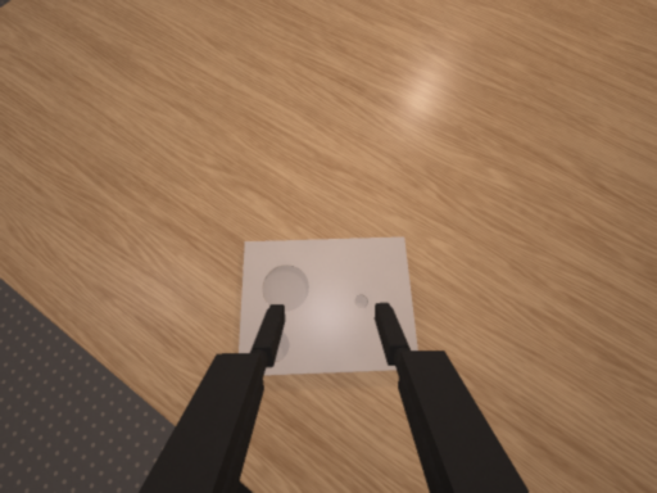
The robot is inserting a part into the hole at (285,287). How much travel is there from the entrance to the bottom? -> ~0.004 metres.
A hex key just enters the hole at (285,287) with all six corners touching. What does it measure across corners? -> ~0.046 metres.
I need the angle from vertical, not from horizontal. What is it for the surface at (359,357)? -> ~90 deg.
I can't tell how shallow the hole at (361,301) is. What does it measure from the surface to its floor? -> ~0.005 metres.
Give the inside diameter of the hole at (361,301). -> ~0.013 metres.
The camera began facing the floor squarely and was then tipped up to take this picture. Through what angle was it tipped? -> ~16 deg.
